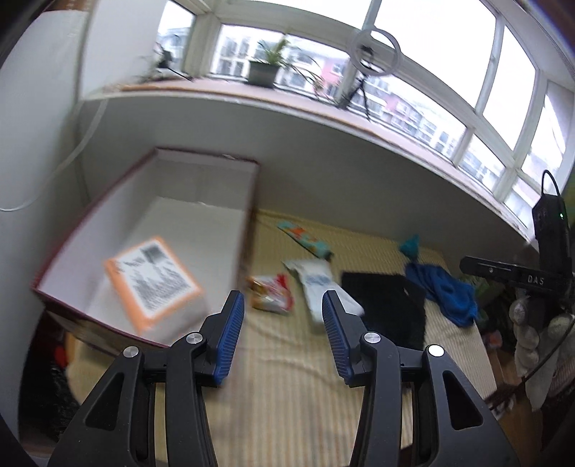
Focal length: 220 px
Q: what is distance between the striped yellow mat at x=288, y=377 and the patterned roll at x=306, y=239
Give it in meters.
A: About 0.229 meters
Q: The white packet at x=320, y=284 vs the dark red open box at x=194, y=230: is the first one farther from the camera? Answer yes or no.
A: No
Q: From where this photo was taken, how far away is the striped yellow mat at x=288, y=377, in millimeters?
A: About 209 millimeters
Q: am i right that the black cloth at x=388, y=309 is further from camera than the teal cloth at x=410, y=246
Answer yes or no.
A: No
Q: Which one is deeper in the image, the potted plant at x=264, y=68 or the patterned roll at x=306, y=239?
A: The potted plant
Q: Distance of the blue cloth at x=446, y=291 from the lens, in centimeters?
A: About 35.0 centimeters
